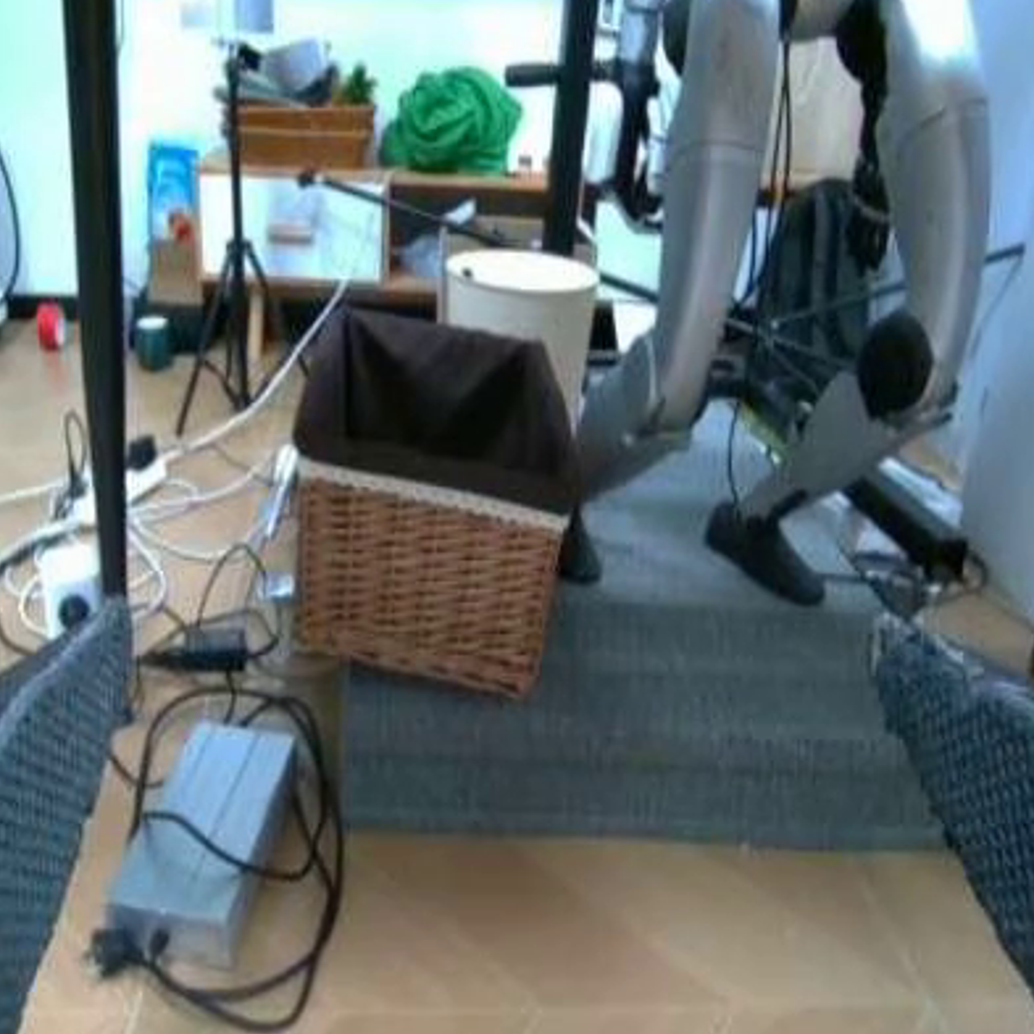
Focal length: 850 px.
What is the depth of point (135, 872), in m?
0.902
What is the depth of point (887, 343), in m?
1.020
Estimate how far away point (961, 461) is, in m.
1.888
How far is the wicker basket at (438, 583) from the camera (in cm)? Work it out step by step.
Physical size ≈ 28.8 cm
Endpoints: (300, 555), (548, 606)
Size in the image = √((548 − 300)² + (606 − 555)²) = 253 px
Distance from the camera = focal length × physical size ÷ size in the image = 850 × 28.8 ÷ 253 = 96.8 cm
